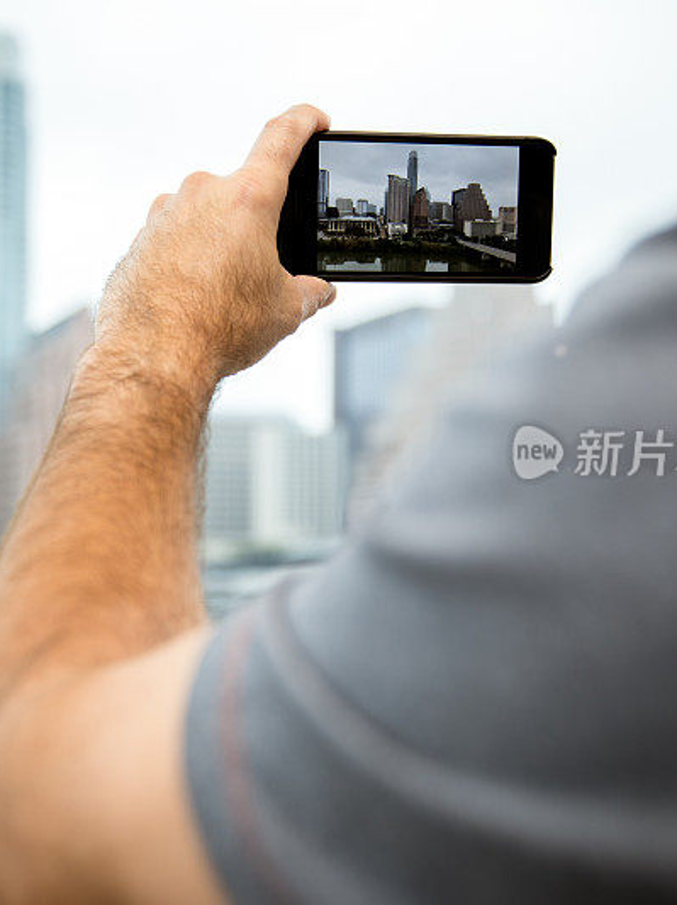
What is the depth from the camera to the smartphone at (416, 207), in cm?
52.1
